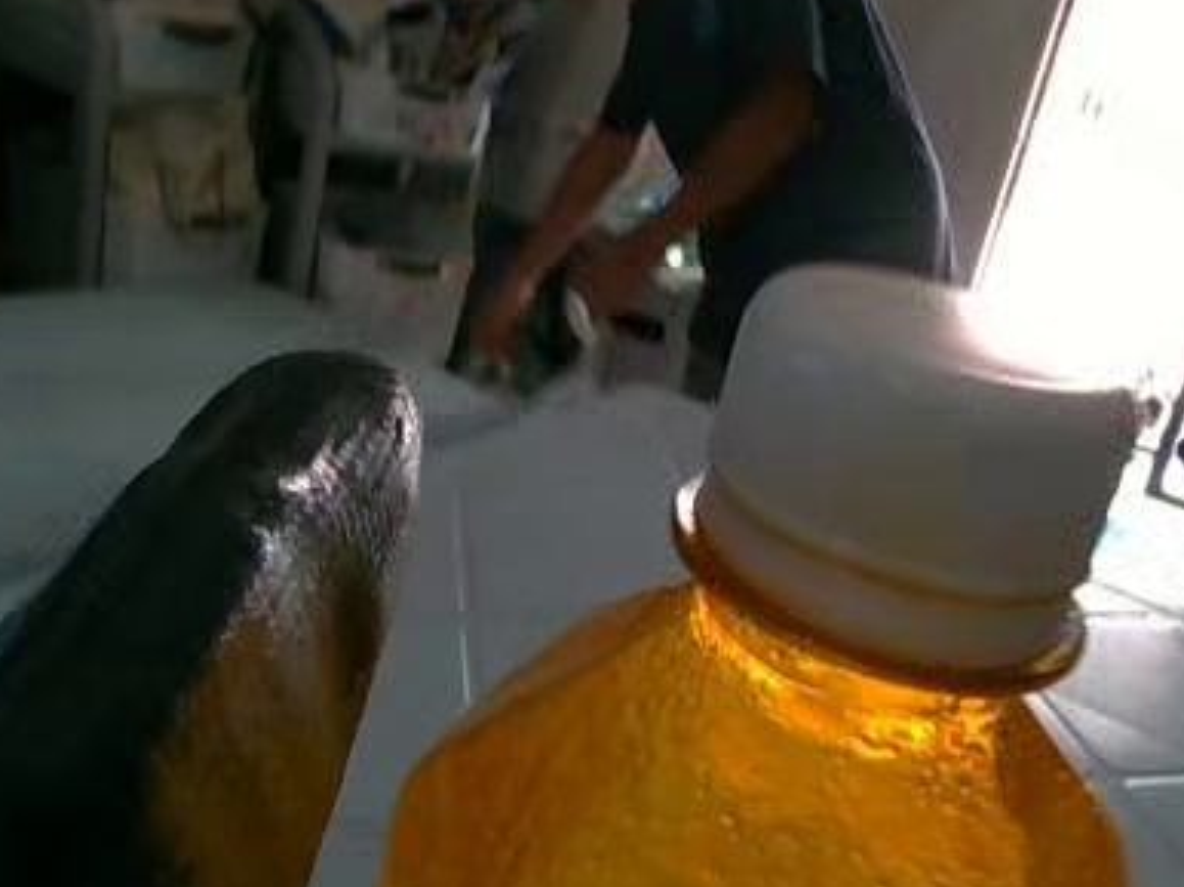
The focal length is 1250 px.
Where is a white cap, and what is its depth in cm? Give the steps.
Location: (915, 461)
Edge pixels: (717, 400), (1097, 541)
Size in pixels = sqrt((1097 - 717)^2 + (541 - 400)^2) = 405 px
True size ≈ 2.5 cm
Depth = focal length * true size / size in pixels = 1250 * 2.5 / 405 = 7.7 cm
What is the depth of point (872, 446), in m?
0.074
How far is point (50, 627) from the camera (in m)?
0.063
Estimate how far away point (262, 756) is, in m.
0.069
